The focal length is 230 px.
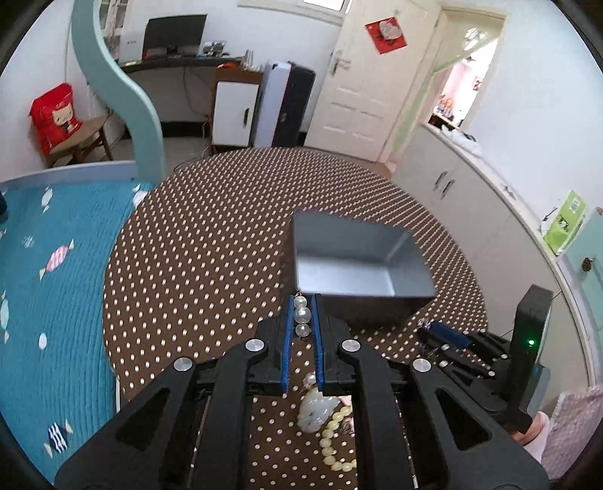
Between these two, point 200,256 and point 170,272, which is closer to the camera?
point 170,272

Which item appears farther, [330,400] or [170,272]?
[170,272]

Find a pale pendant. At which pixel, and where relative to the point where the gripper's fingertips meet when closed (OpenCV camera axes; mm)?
[315, 409], offset (12, 105, 27)

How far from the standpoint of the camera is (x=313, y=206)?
352 mm

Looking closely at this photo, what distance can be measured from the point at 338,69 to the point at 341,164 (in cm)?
173.5

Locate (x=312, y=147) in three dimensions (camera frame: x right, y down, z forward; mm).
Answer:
(112, -956, 2186)

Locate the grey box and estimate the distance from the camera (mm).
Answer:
[358,260], 295 mm

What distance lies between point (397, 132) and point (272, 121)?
1401mm

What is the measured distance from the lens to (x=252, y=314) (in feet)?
0.701

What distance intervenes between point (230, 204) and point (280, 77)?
145.8cm

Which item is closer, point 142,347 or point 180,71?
point 142,347

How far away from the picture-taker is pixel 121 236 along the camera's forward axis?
22.1 cm

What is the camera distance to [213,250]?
251mm

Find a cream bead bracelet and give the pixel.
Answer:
[332,441]

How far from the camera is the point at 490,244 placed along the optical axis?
2.443ft

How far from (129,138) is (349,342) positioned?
2.563m

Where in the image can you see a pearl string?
(302,315)

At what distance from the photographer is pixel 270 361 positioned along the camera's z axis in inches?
2.86

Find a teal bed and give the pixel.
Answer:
(49, 271)

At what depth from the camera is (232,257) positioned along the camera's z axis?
0.251m

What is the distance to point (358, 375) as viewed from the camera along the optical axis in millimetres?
64

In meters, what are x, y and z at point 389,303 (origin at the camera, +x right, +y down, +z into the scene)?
(0.079, 0.054, 0.192)
